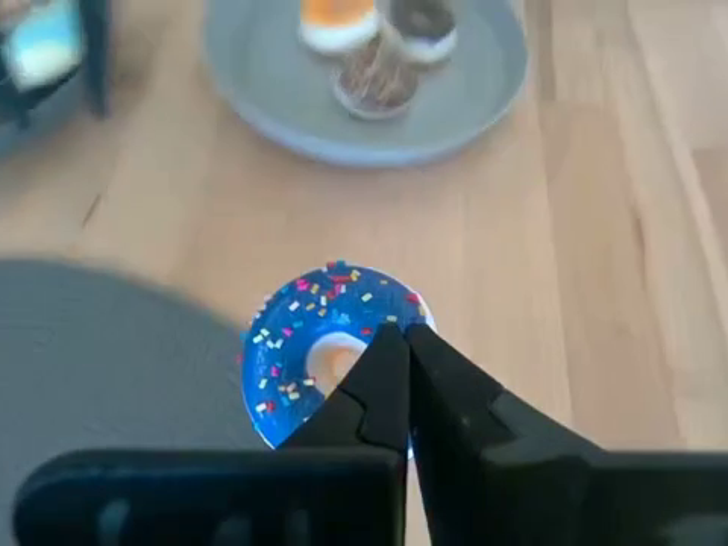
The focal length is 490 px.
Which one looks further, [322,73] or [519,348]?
[322,73]

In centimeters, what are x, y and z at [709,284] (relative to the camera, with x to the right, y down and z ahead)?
(18.1, 0.6, 25.9)

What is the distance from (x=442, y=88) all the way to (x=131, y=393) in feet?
0.753

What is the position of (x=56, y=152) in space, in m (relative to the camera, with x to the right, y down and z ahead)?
(-0.157, -0.062, 0.244)

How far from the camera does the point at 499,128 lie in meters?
0.288

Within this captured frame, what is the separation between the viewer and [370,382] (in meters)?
0.074

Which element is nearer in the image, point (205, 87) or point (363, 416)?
point (363, 416)

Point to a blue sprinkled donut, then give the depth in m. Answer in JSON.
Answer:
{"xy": [304, 349], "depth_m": 0.115}

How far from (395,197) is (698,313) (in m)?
0.165

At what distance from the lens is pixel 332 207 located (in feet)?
0.821

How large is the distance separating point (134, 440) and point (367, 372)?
154 mm

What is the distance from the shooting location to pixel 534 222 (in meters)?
0.262

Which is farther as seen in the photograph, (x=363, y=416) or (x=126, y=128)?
(x=126, y=128)

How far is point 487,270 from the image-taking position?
246 mm

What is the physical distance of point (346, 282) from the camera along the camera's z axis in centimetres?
11.9

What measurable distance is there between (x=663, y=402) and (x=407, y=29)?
0.768 ft

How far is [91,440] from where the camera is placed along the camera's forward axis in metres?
0.188

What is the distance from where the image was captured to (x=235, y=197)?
246mm
